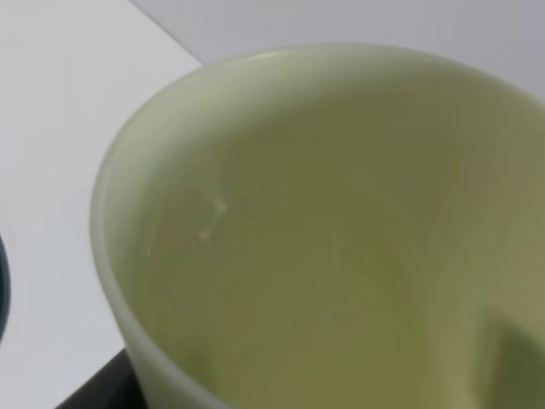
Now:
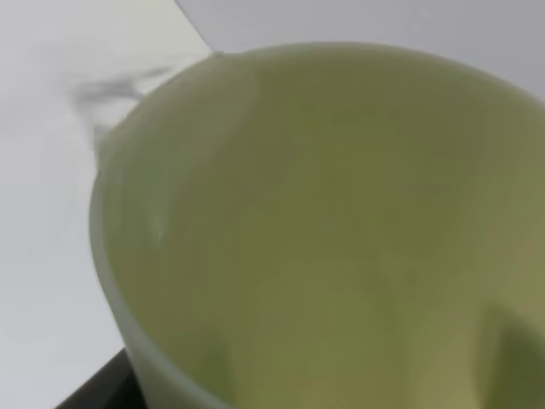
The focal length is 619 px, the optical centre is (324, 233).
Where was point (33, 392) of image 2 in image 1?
out of view
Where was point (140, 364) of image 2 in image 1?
on the gripper
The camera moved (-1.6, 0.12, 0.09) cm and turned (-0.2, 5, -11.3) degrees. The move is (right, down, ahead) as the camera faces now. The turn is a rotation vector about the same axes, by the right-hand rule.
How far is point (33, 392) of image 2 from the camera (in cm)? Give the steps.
Match in image 1: out of view, so can't triangulate
Depth by eye ≈ 23.3 cm
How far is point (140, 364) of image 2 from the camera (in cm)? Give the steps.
Match in image 1: it moves with the camera, so can't triangulate
Depth by eye ≈ 10.3 cm
